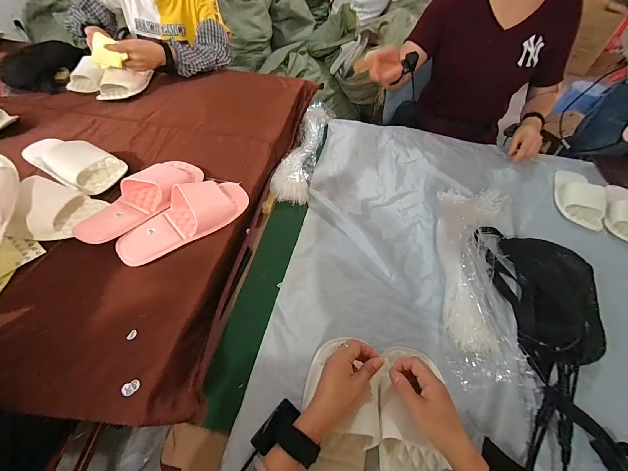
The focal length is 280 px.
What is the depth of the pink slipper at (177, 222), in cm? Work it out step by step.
Opposite edges: (115, 249), (243, 188)
Real size across the view ≈ 24.7 cm
Apparent size = √((243 − 115)² + (249 − 188)²) = 142 px
Distance = focal length × real size ÷ apparent size = 280 × 24.7 ÷ 142 = 48.7 cm
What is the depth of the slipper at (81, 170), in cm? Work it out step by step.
Opposite edges: (36, 142), (115, 183)
Real size across the view ≈ 18.0 cm
Apparent size = √((115 − 36)² + (183 − 142)²) = 89 px
Distance = focal length × real size ÷ apparent size = 280 × 18.0 ÷ 89 = 56.6 cm
